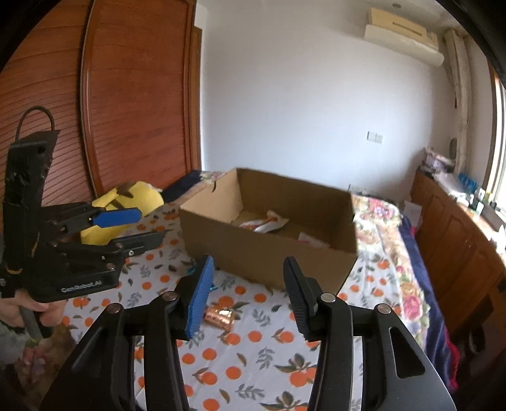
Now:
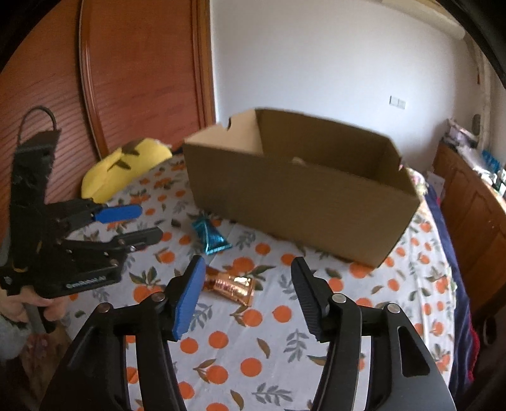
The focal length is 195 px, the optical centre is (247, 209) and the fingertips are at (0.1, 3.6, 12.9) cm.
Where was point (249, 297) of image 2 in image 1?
[230, 324]
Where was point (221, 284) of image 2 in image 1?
[210, 316]
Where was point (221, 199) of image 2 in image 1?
[208, 252]
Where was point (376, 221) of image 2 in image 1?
[324, 271]
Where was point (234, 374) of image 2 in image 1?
[221, 378]
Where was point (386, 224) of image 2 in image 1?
[332, 273]
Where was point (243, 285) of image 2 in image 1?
[226, 316]
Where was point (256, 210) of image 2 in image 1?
[235, 261]
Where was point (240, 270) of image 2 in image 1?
[224, 305]
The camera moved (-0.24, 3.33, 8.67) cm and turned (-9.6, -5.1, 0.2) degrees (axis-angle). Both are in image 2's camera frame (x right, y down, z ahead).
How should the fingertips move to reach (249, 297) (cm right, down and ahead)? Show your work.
Same point in image 1: (230, 324)
Lens distortion: too large to triangulate
Estimated depth ≈ 20.2 cm
Right of the camera ≈ 0.2 cm
Down from the camera ≈ 9.7 cm
From the fingertips = (right, down, depth) - fingertips = (0.2, 9.7, 20.2) - (0.1, 3.6, 12.9) = (0.1, 6.1, 7.3) cm
If I closed now, would that point be between the fingertips? no
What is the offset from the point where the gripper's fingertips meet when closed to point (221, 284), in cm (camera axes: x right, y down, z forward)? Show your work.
Same point in image 1: (210, 316)
Lens distortion: too large to triangulate
Estimated depth ≈ 19.9 cm
Right of the camera ≈ -2.7 cm
Down from the camera ≈ 8.1 cm
From the fingertips = (right, down, depth) - fingertips = (-2.7, 8.1, 19.9) - (0.1, 3.6, 12.9) = (-2.8, 4.5, 7.0) cm
If I closed now, would that point be between the fingertips? no
